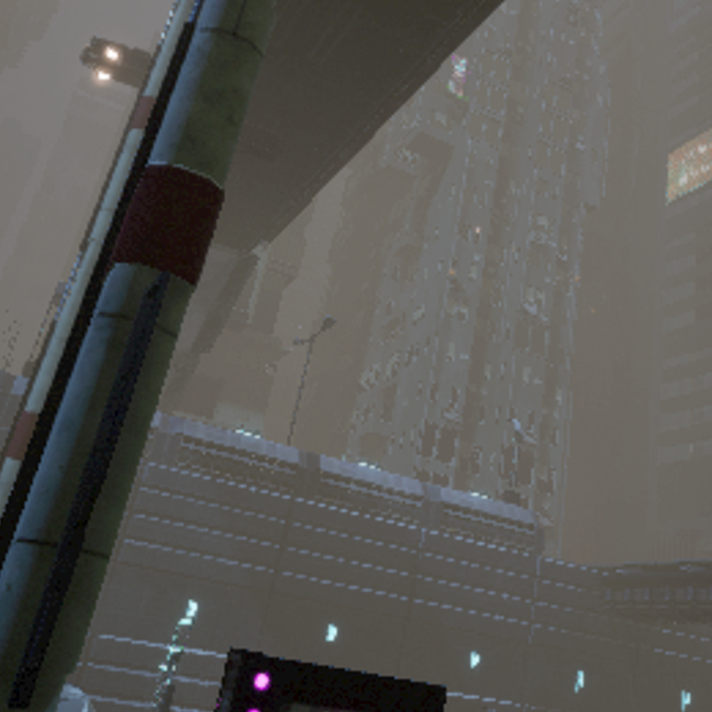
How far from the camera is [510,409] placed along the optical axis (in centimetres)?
5950

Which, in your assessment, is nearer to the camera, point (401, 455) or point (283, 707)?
point (283, 707)

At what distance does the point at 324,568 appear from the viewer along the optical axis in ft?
123

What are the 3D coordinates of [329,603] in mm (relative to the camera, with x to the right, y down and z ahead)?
(-804, 9546, 37167)

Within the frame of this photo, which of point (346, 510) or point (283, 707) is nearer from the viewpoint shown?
point (283, 707)

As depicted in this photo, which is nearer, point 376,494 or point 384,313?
point 376,494

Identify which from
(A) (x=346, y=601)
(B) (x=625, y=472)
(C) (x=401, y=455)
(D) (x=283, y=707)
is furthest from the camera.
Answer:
(B) (x=625, y=472)

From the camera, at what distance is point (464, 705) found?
126ft

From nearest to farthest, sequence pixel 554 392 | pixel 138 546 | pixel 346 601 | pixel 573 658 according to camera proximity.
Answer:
pixel 138 546
pixel 346 601
pixel 573 658
pixel 554 392

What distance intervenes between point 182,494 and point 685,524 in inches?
1885

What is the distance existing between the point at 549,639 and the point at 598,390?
135ft

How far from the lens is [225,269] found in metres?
37.4

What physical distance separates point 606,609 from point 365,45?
100ft

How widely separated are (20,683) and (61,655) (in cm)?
42

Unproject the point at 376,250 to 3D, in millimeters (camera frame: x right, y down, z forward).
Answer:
(1996, -9345, 74714)

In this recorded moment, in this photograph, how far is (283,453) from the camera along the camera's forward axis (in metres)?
38.5

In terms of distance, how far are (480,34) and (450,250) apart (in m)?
19.5

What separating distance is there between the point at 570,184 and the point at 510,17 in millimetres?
14658

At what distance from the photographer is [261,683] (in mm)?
9205

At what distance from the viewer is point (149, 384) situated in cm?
838

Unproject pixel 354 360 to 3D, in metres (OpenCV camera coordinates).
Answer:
(0.19, -0.09, 71.16)

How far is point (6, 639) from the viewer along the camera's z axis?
297 inches

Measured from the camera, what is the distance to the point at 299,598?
121 feet
